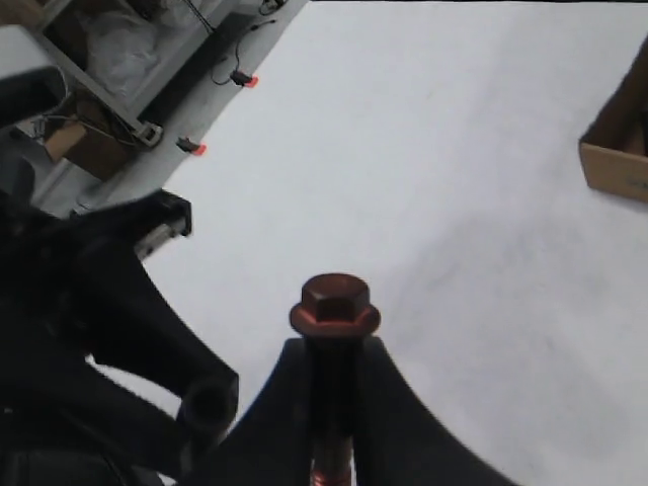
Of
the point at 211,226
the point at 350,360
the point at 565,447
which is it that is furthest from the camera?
the point at 211,226

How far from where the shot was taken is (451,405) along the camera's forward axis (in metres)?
0.353

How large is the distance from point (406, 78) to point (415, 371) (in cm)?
34.3

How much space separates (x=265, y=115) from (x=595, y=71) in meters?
0.396

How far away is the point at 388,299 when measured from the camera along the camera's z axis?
424mm

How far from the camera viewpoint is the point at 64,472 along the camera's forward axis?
0.437m

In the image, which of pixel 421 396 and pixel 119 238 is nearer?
pixel 119 238

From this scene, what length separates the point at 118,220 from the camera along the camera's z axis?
167 mm

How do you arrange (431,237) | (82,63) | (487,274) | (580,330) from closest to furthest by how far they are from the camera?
(580,330) < (487,274) < (431,237) < (82,63)

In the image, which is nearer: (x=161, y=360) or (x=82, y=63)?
(x=161, y=360)

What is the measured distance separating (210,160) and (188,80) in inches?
87.28

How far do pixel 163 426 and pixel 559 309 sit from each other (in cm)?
29.8

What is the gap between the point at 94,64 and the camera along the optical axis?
2514 millimetres

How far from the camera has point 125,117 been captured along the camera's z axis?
239.1cm

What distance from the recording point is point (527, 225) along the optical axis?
401 millimetres

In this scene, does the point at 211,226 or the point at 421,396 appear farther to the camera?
the point at 211,226

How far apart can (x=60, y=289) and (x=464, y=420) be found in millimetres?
284

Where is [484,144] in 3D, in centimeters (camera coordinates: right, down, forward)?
(14.5, -7.3, 46.7)

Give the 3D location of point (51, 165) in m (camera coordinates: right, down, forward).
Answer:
(-1.576, -0.317, 2.826)

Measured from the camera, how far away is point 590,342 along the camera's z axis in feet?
1.093

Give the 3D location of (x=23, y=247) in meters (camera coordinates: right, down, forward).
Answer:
(-0.089, 0.008, 0.145)

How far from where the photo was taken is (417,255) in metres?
0.434

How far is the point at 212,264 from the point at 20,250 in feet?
1.372
